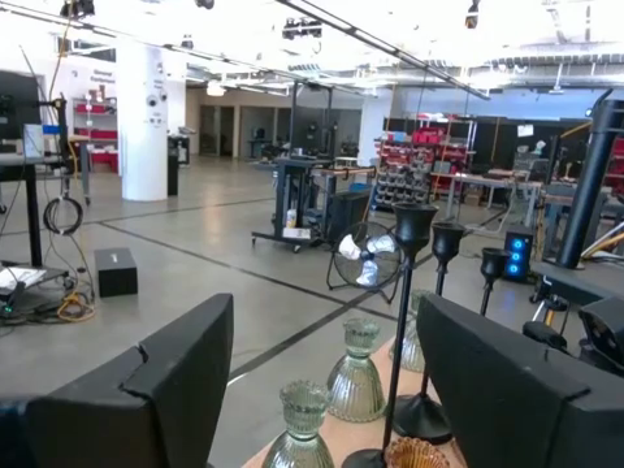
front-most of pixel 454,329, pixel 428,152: Pixel 454,329.
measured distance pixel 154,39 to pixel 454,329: 5.90 metres.
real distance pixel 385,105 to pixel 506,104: 1.61 metres.
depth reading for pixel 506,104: 5.77 metres.
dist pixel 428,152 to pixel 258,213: 2.41 metres.
